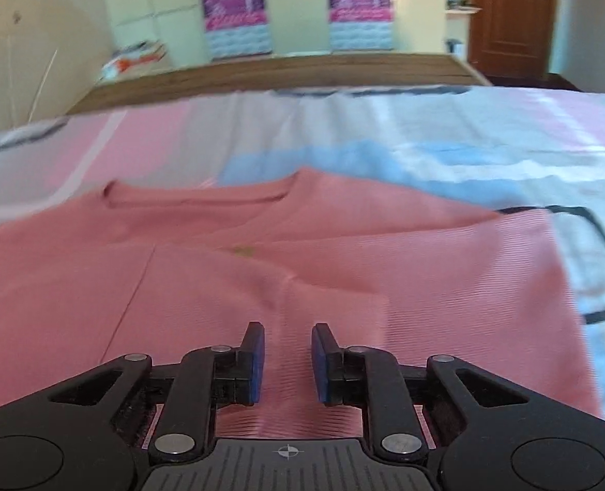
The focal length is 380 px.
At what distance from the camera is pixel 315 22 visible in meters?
2.056

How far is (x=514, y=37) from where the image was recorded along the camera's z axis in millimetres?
2459

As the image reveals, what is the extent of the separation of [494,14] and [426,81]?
1805 millimetres

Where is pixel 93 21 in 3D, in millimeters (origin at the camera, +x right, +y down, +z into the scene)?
(-1227, -1326, 1736)

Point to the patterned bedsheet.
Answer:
(547, 151)

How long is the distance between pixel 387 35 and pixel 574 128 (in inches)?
84.06

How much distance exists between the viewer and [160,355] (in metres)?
0.189

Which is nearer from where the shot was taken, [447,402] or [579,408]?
[447,402]

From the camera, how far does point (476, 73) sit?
4.733 feet

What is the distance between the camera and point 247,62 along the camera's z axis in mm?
1747

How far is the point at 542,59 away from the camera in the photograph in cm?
257.0

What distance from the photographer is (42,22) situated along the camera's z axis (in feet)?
4.133

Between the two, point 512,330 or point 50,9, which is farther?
point 50,9

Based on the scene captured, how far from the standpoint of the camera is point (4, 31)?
1019 mm

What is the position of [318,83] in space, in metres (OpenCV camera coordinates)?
(0.066, -0.639, 1.428)

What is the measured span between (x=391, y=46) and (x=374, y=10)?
266 millimetres

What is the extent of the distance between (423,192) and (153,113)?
0.348 m

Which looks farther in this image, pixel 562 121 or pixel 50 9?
pixel 50 9
